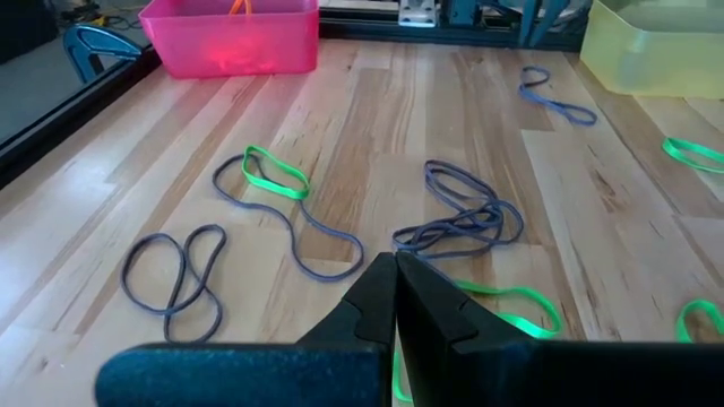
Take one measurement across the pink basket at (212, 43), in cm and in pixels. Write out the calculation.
Actual size ~ 17.2 cm
Edge pixels: (149, 39), (317, 39)
Apparent size = 317 - 149 = 168 px
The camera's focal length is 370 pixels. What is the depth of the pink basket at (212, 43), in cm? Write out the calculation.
Depth = focal length * actual size / apparent size = 370 * 17.2 / 168 = 37.9 cm
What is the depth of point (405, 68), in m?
0.436
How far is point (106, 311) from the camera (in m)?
0.203
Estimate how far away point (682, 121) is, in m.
0.352
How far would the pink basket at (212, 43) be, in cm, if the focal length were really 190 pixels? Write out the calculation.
Depth = focal length * actual size / apparent size = 190 * 17.2 / 168 = 19.5 cm
